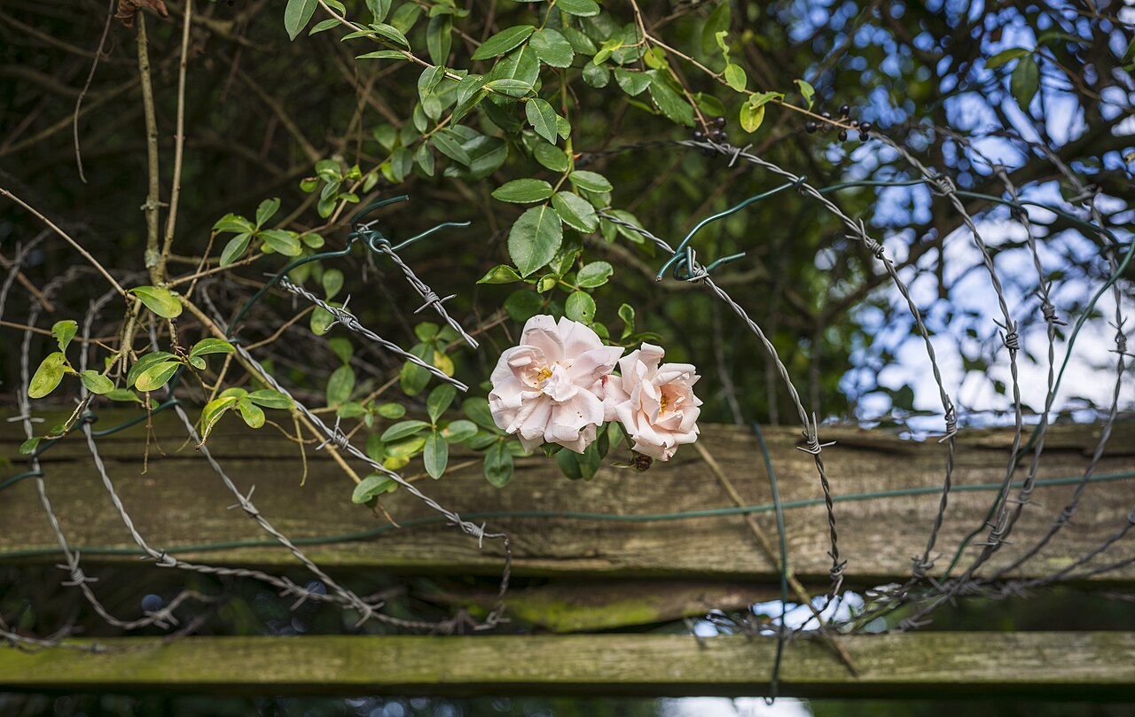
<question>i need the depth for the green leaf @ 535,238</question>
<answer>Estimated at 710 millimeters.</answer>
<question>i need the depth for the rose flower cluster</question>
<answer>Estimated at 666 millimeters.</answer>
<question>i need the depth for the twisted wire strand @ 364,331</question>
<answer>Estimated at 702 millimeters.</answer>
<question>How wide is the green leaf @ 535,238 where the fingers would close on it?</question>
<answer>It's about 28 millimeters across.</answer>
<question>I'd like to know the width of the twisted wire strand @ 364,331.</question>
<answer>Maybe 5 millimeters.</answer>
<question>how far the rose flower cluster @ 591,390 from the green leaf @ 535,238</question>
<answer>Close to 102 millimeters.</answer>
<question>I need the length of the twisted wire strand @ 364,331.</question>
<answer>It's 125 millimeters long.</answer>
